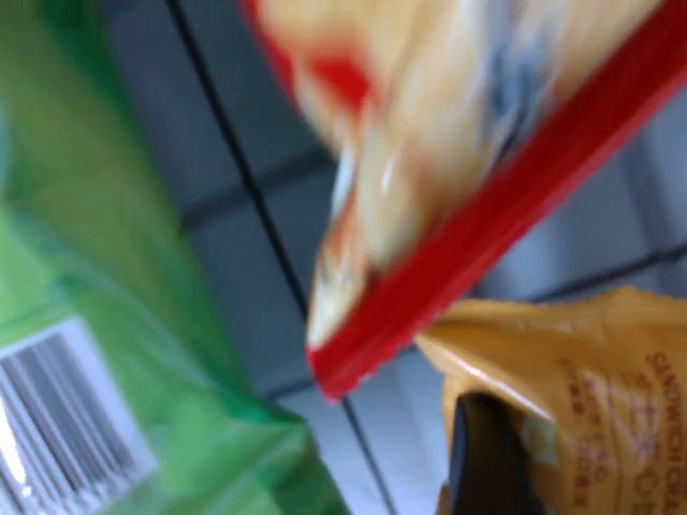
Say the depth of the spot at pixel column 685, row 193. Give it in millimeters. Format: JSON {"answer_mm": 180}
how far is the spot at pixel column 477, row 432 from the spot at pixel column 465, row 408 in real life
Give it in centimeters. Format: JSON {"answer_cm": 1}
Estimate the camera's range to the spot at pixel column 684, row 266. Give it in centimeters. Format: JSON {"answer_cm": 18}
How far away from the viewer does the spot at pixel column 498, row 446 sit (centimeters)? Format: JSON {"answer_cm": 10}
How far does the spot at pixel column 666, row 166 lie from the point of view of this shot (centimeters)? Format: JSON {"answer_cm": 18}
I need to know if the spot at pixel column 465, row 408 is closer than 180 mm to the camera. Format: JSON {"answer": true}
